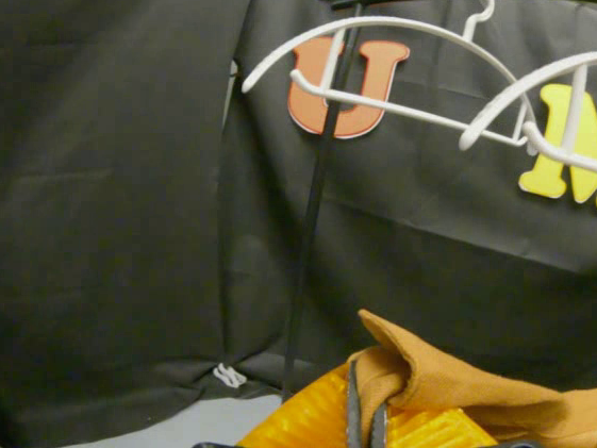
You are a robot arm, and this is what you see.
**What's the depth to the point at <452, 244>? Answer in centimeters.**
Its depth is about 71.8 centimeters.

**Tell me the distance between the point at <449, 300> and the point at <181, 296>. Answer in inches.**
That's roughly 29.2 inches.

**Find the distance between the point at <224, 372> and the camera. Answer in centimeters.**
106.1 centimeters.

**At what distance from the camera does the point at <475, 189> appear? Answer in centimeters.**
66.3 centimeters.

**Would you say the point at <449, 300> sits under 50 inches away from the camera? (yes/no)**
Yes.

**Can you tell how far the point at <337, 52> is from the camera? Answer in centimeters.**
Close to 21.5 centimeters.

